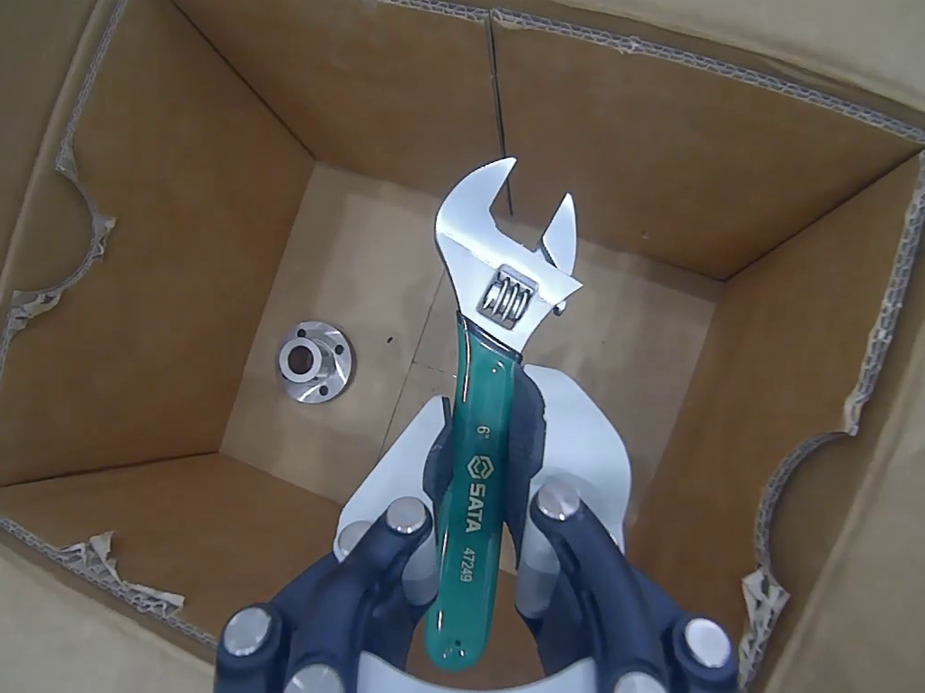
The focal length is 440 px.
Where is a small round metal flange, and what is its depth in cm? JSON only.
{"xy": [317, 361], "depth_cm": 28.2}
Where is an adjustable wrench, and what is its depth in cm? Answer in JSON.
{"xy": [505, 306], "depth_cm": 12.0}
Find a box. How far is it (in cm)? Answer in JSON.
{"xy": [831, 242], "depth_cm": 16.1}
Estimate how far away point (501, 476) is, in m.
0.126
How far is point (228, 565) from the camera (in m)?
0.196
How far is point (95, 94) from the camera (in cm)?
16.2
